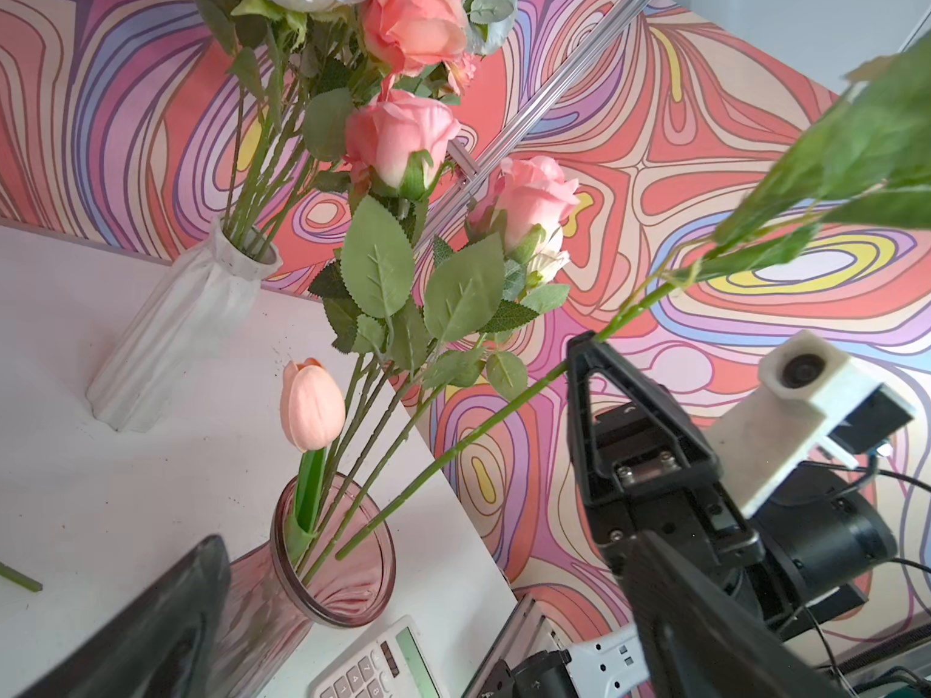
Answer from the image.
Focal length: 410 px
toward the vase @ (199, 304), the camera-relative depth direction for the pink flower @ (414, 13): farther
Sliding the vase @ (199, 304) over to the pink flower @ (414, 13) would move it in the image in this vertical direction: up.
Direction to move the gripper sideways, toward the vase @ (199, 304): left.
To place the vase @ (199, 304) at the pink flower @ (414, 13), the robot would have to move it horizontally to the right in the image.
